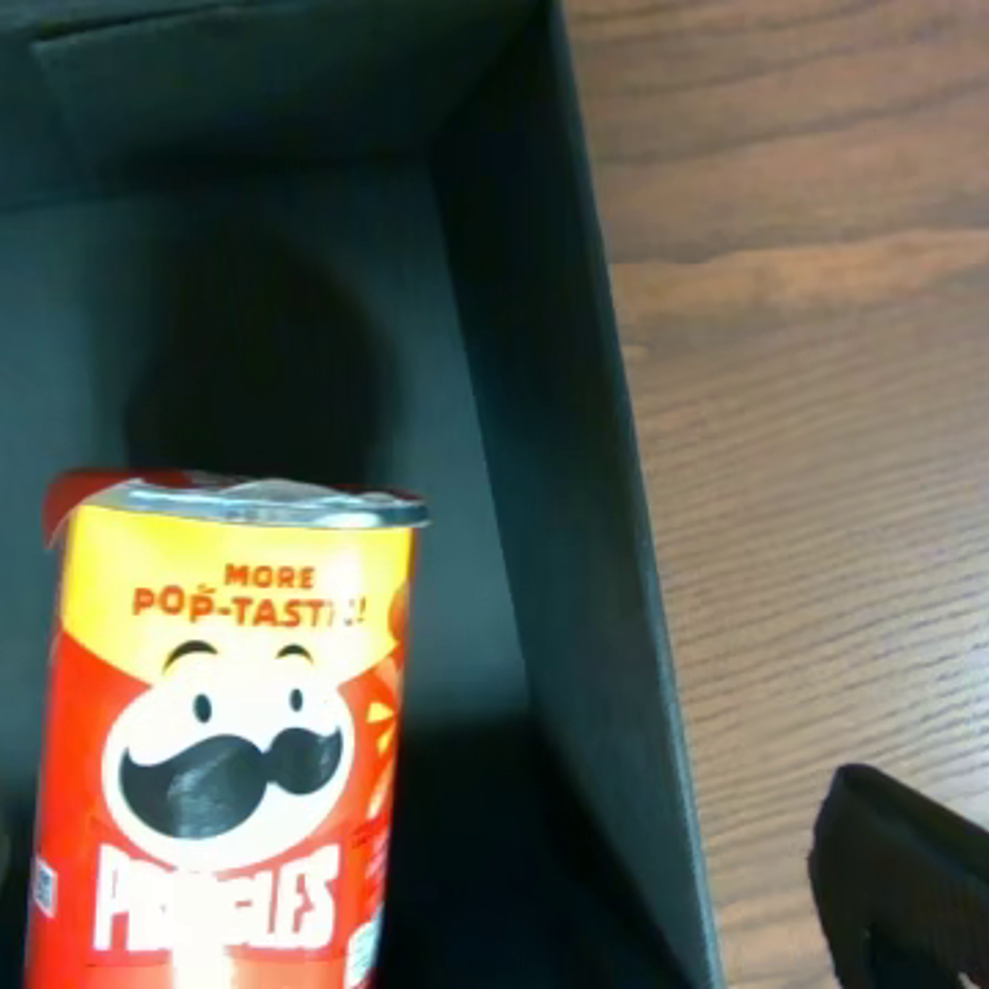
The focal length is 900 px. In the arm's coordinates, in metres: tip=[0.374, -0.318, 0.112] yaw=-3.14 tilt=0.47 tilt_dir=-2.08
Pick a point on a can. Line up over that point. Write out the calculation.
Can: pixel (157, 828)
Going straight down, the gripper lands at: (271, 614)
Gap right in the picture: about -0.025 m
Gap up in the picture: about -0.013 m
Picture right, in the arm's axes = (cos(yaw), sin(yaw)) = (cos(-3.14), sin(-3.14)) = (-1.000, -0.002)
Picture up, in the arm's axes = (-sin(yaw), cos(yaw)) = (0.002, -1.000)
Move = gap right * picture right + gap up * picture up = -0.025 * (-1.000, -0.002) + (-0.013) * (0.002, -1.000) = (0.025, 0.013) m
Target = tip + move = (0.374, -0.318) + (0.025, 0.013) = (0.399, -0.305) m
Length of the move = sqrt(0.025^2 + 0.013^2) = 0.028 m
Lined up before the move (within 0.02 m)? 0.028 >= 0.02, so no
